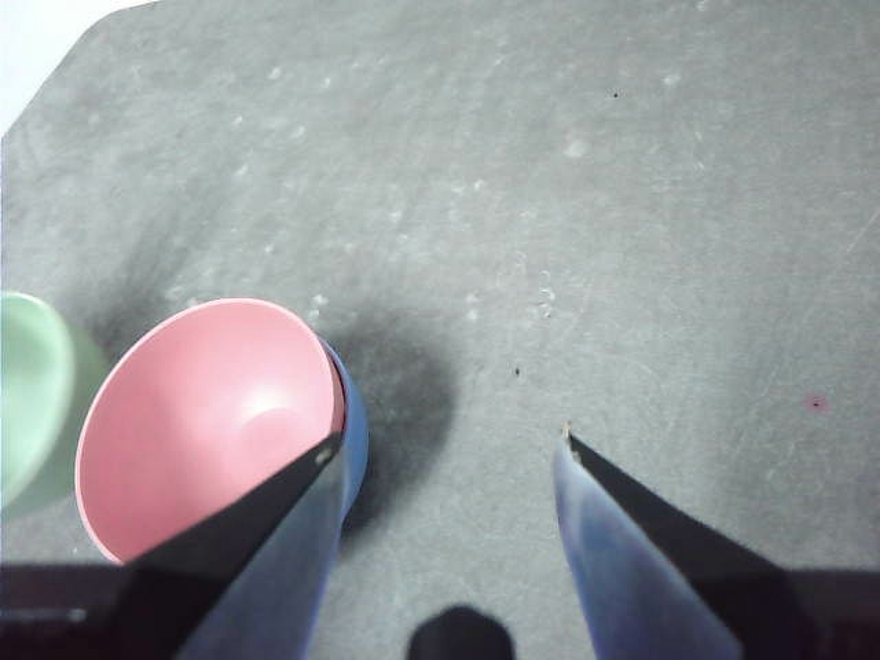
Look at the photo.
- If this photo were rotated 180 degrees, would the green bowl at pixel (41, 461) end up right of centre?
- Yes.
- Which side of the image centre has room free of the green bowl at pixel (41, 461), right or left?
- Right.
